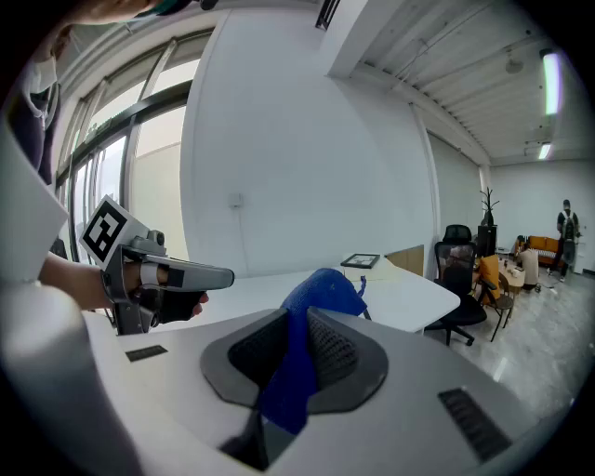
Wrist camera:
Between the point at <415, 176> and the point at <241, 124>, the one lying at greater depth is the point at <415, 176>.
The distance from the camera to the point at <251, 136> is 80.8 centimetres.
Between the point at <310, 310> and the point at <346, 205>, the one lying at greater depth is the point at <346, 205>.
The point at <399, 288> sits 46.6 centimetres from the camera.
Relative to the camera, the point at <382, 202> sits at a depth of 102.1 centimetres.
